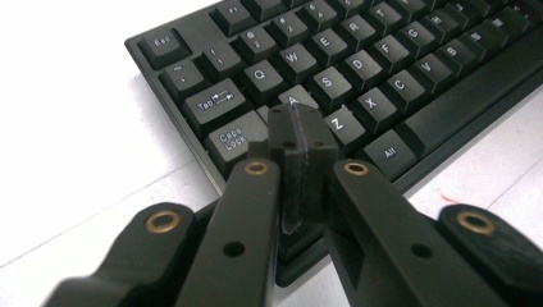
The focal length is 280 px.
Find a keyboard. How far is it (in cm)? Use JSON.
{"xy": [411, 69], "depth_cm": 13.1}
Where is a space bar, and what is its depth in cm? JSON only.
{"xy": [432, 124], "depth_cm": 11.8}
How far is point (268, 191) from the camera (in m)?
0.063
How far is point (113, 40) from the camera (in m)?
0.150
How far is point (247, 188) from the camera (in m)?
0.064
